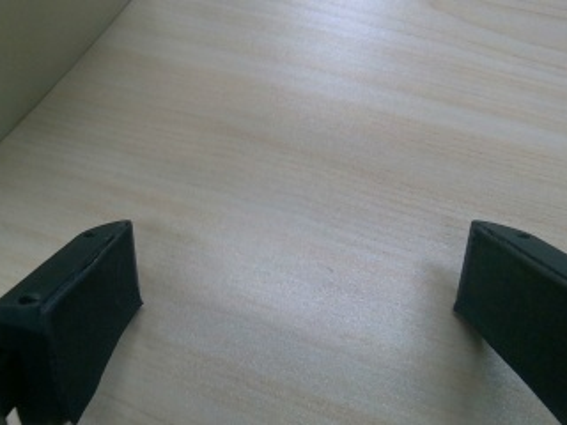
Comparing the point at (525,310) and the point at (461,146), the more distant object is the point at (461,146).
Comparing the point at (169,362) and the point at (101,250), the more distant object is the point at (169,362).
From the viewpoint of this photo, the point at (291,153) is 12.3 centimetres away.
Seen from the camera, the point at (195,259) lies at a depth of 10.5 centimetres.
